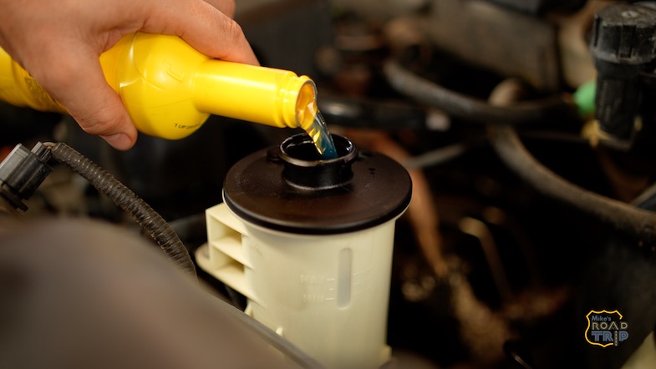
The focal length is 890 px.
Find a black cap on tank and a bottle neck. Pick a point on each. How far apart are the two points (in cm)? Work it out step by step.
Black cap on tank: at (317, 188), depth ≈ 41.6 cm
Bottle neck: at (254, 93), depth ≈ 41.4 cm
Difference in the image plane ≈ 5.3 cm
Depth difference = 41.6 − 41.4 = 0.2 cm
Straight-line distance = √(difference in the image plane² + depth difference²) = √(5.3² + 0.2²) = 5.3 cm
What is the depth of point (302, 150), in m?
0.442
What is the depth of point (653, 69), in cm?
47.1
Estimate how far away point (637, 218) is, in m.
0.469
